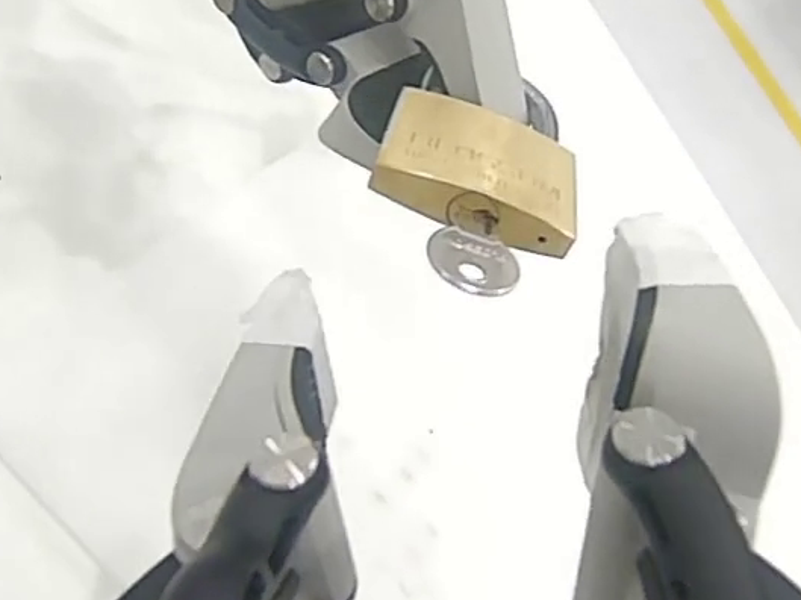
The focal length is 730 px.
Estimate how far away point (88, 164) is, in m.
0.332
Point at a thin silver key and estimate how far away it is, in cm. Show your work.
Location: (476, 259)
Edge pixels: (428, 249), (518, 279)
Size in pixels = sqrt((518 - 428)**2 + (279 - 249)**2) = 95 px
Real size ~ 2.3 cm
Distance from the camera = focal length * real size / size in pixels = 730 * 2.3 / 95 = 17.7 cm
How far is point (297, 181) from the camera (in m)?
0.379
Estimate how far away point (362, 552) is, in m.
0.321
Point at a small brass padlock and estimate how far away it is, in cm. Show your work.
Location: (476, 167)
Edge pixels: (385, 137), (576, 206)
Size in pixels = sqrt((576 - 385)**2 + (206 - 137)**2) = 203 px
Real size ~ 4.5 cm
Distance from the camera = focal length * real size / size in pixels = 730 * 4.5 / 203 = 16.2 cm
